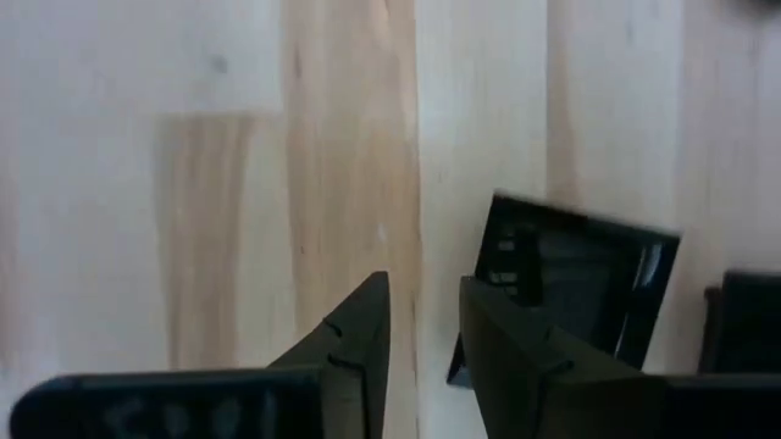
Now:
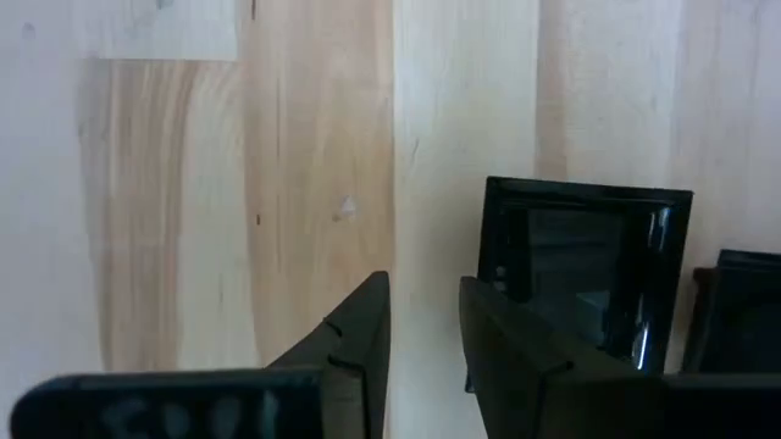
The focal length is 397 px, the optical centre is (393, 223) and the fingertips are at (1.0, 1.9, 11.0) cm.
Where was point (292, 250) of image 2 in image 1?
[330, 275]
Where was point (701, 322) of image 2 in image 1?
[711, 334]
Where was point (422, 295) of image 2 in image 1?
[447, 312]
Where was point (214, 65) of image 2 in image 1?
[263, 117]
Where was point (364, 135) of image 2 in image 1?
[393, 172]
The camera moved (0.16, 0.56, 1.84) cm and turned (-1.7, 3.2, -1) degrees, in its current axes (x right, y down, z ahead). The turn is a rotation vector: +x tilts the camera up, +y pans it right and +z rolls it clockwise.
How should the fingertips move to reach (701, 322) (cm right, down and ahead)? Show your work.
Same point in image 1: (711, 334)
Lens distortion: small
With the camera's turn undone = (711, 334) rotated by (1.7, -3.2, 1) degrees = (672, 322)
Disparity in x = 672 - 701 = -29 px
Pixels from centre = 672 - 393 = 279 px
Depth = (focal length * move right - pixels from centre * move ahead) / disparity = (397 * 0.16 - 279 * 1.84) / (-29) = (63.52 - 513.36) / (-29) = -449.84 / (-29) = 15.5 cm
Right of the camera: about 12.2 cm
Down from the camera: about 3.9 cm
From the fingertips = (right, down, depth) - fingertips = (12.2, 3.9, 15.5) - (1.0, 1.9, 11.0) = (11.2, 2.0, 4.5) cm
Would the fingertips close on that exact spot? no
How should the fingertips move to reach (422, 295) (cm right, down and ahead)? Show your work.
Same point in image 1: (447, 312)
Lens distortion: small
With the camera's turn undone = (447, 312) rotated by (1.7, -3.2, 1) degrees = (423, 300)
Disparity in y = 300 - 295 = 5 px, too small to triangulate
Depth: about 14.6 cm
Right of the camera = (x - centre x) * depth / focal length = (422 - 393) * 14.6 / 397 = 1.1 cm
Down from the camera = (y - centre y) * depth / focal length = (295 - 223) * 14.6 / 397 = 2.6 cm
From the fingertips = (right, down, depth) - fingertips = (1.1, 2.6, 14.6) - (1.0, 1.9, 11.0) = (0.1, 0.7, 3.6) cm
Would the fingertips close on that exact spot? no
